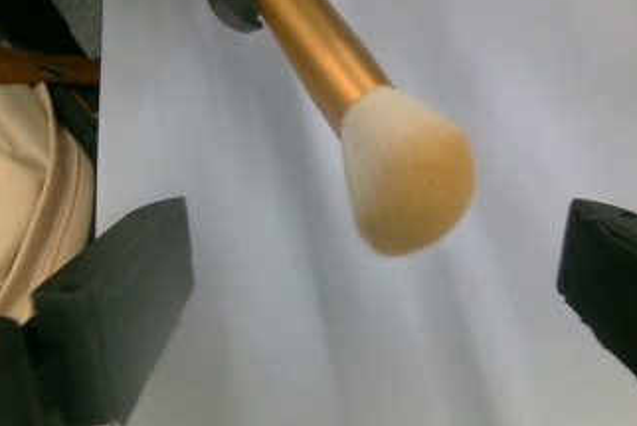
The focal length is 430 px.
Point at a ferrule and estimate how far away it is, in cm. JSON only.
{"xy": [317, 36], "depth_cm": 10.7}
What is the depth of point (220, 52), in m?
0.212
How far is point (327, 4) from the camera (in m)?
0.112
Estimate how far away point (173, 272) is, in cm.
8.5
